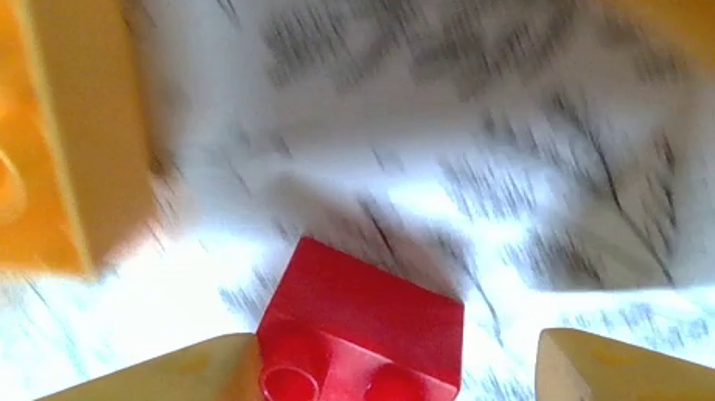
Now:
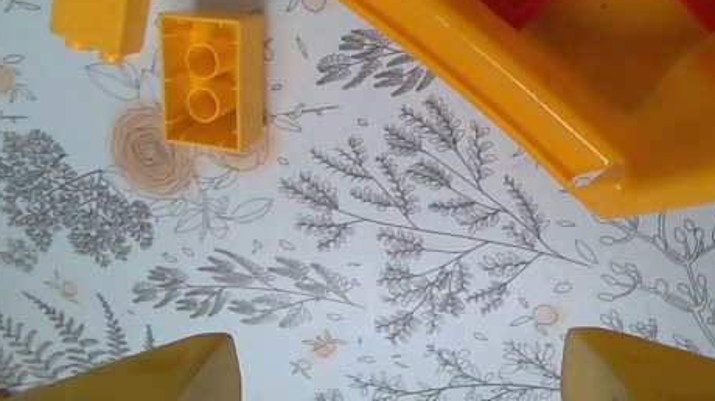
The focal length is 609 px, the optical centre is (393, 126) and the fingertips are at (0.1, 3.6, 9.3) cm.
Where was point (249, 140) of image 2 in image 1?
[106, 244]
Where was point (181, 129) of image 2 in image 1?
out of view
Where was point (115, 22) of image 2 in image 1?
out of view
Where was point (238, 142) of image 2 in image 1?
[81, 254]
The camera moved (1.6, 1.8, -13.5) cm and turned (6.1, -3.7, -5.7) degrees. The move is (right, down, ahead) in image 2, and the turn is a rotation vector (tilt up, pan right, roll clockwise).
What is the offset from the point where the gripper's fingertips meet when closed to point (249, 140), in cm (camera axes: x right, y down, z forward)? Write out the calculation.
Match in image 1: (106, 244)
Lens distortion: small
Without the rotation = (106, 244) rotated by (-6.1, 3.7, 5.7) degrees = (133, 281)
Disparity in y = 281 − 140 = 141 px
Pixels from centre = 281 − 126 = 155 px
Depth = (focal length × move down − pixels from centre × move ahead) ÷ disparity = (609 × 1.8 − 155 × (-13.5)) ÷ 141 = (1096.2 − (-2092.5)) ÷ 141 = 3188.7 ÷ 141 = 22.6 cm
Right of the camera = (x − centre x) × depth ÷ focal length = (249 − 393) × 22.6 ÷ 609 = -5.3 cm
Down from the camera = (y − centre y) × depth ÷ focal length = (140 − 126) × 22.6 ÷ 609 = 0.5 cm
Offset = (right, down, depth) − fingertips = (-5.3, 0.5, 22.6) − (0.1, 3.6, 9.3) = (-5.4, -3.1, 13.3) cm
If I closed now, would that point be between the fingertips? no
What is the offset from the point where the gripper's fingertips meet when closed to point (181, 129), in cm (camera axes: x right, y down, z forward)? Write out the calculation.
Match in image 1: out of view, so can't triangulate
Depth ≈ 22.6 cm
Right of the camera = (x − centre x) × depth ÷ focal length = (181 − 393) × 22.6 ÷ 609 = -7.9 cm
Down from the camera = (y − centre y) × depth ÷ focal length = (129 − 126) × 22.6 ÷ 609 = 0.1 cm
Offset = (right, down, depth) − fingertips = (-7.9, 0.1, 22.6) − (0.1, 3.6, 9.3) = (-8.0, -3.5, 13.3) cm
If I closed now, would that point be between the fingertips? no
